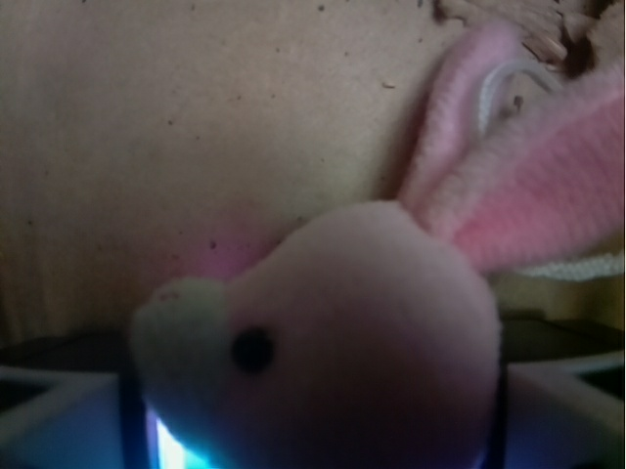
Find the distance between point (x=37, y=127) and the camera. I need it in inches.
Depth: 2.4 in.
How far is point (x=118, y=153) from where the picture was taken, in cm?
Somewhere near 6.4 cm.
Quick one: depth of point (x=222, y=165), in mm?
66 mm, roughly.
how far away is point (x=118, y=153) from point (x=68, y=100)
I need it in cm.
approx 1.4 cm
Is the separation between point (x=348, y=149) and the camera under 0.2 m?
yep
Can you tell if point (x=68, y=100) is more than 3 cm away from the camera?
yep
